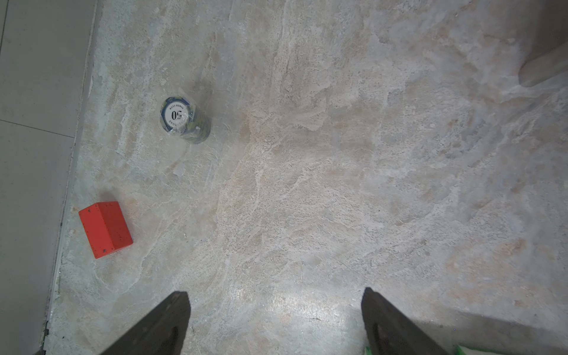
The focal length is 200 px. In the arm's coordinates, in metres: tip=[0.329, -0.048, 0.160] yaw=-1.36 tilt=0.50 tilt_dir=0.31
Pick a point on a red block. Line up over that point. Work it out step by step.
Red block: at (101, 217)
Going straight down, the gripper lands at: (283, 232)
Offset right in the image ~ -0.213 m
Offset up in the image ~ 0.021 m
Image right, in the arm's axes = (cos(yaw), sin(yaw)) = (cos(-1.36), sin(-1.36)) = (0.209, -0.978)
Image up, in the arm's axes = (-sin(yaw), cos(yaw)) = (0.978, 0.209)
Move = offset right * image right + offset up * image up = -0.213 * (0.209, -0.978) + 0.021 * (0.978, 0.209) = (-0.024, 0.213) m
New position = tip + move = (0.329, -0.048) + (-0.024, 0.213) = (0.305, 0.165) m
Distance to move = sqrt((-0.024)**2 + 0.213**2) = 0.214 m
Lined up already (within 0.02 m)? 0.214 >= 0.02, so no
